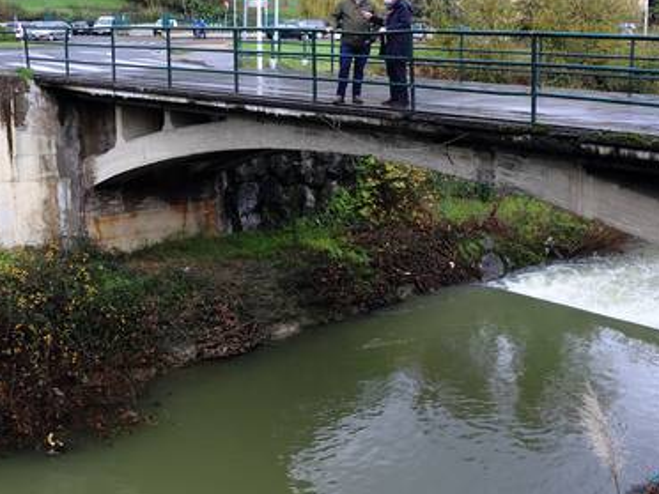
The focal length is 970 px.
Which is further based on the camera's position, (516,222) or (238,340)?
(516,222)

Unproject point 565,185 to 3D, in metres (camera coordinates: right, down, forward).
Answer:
(2.30, -0.60, 9.29)

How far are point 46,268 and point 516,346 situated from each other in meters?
7.44

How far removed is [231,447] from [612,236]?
12239 millimetres

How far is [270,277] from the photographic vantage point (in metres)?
17.1

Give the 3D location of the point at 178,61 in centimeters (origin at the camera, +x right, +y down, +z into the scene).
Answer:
(-340, -419, 2184)

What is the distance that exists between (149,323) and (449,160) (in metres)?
6.44

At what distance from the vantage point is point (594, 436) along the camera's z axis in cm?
475

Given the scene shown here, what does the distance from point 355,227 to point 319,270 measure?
2220 mm

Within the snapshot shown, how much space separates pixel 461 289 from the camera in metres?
19.0

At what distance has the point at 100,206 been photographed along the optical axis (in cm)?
1692

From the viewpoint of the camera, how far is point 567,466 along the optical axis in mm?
11388

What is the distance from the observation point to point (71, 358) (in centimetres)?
1337

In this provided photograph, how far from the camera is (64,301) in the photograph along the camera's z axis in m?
14.1

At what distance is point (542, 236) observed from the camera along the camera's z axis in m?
21.4

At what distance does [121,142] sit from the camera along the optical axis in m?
15.9

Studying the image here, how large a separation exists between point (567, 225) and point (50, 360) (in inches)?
506

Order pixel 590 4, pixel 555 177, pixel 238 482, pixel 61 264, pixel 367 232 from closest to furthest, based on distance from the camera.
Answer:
pixel 555 177
pixel 238 482
pixel 61 264
pixel 367 232
pixel 590 4

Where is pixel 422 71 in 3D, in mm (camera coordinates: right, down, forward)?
(2162, -4072, 22220)

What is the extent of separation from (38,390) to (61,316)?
1.31m

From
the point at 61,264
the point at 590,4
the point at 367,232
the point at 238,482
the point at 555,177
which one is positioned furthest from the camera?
the point at 590,4

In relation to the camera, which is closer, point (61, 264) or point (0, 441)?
point (0, 441)

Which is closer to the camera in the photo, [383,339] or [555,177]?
[555,177]
